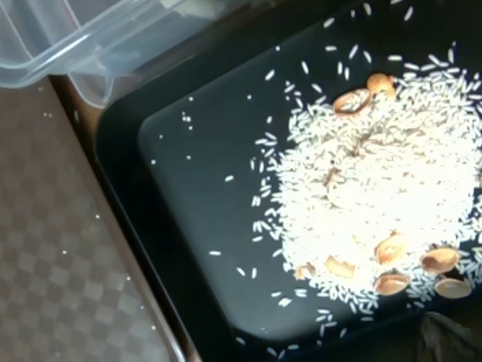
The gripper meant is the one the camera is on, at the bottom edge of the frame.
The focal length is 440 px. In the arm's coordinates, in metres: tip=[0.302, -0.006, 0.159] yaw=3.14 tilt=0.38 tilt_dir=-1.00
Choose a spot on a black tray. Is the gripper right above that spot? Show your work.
Black tray: at (186, 213)
Where the gripper would land: (253, 218)
Gap right in the picture ≈ -0.040 m
Gap up in the picture ≈ 0.002 m
Picture right, in the arm's axes = (cos(yaw), sin(yaw)) = (cos(3.14), sin(3.14)) = (-1.000, 0.002)
Picture up, in the arm's axes = (-sin(yaw), cos(yaw)) = (-0.002, -1.000)
Move = gap right × picture right + gap up × picture up = -0.040 × (-1.000, 0.002) + 0.002 × (-0.002, -1.000) = (0.040, -0.002) m
Goal = tip + move = (0.302, -0.006) + (0.040, -0.002) = (0.342, -0.008) m
Distance to move = √(0.040² + (-0.002)²) = 0.040 m
Lined up (within 0.02 m)? 0.040 ≥ 0.02, so no
